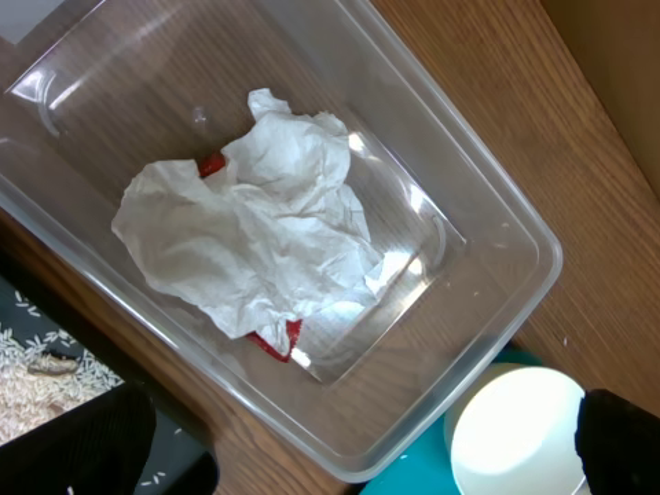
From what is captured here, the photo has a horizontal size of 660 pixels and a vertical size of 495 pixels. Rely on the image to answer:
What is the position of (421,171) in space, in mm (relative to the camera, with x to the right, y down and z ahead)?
(68, -56, 326)

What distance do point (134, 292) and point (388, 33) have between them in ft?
0.59

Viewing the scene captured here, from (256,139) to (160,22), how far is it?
99 millimetres

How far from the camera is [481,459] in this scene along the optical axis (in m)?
0.32

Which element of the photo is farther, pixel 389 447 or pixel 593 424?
pixel 389 447

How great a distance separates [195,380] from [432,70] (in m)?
0.28

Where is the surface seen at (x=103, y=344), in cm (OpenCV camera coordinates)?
(-15.1, 6.5, 31.2)

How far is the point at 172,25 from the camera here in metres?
0.30

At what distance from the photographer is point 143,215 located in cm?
25.2

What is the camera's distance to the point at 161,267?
241 mm

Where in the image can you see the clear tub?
[505,235]

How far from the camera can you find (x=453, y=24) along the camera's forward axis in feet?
1.07

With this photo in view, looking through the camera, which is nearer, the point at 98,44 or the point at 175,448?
the point at 98,44

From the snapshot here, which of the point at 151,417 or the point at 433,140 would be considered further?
the point at 433,140

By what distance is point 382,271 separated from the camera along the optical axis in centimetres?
33.9

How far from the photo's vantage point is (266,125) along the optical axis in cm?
28.6

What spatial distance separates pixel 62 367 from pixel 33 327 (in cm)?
3.1

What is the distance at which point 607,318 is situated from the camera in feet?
1.24

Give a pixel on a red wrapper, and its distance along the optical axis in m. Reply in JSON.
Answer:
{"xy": [293, 332], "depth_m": 0.281}
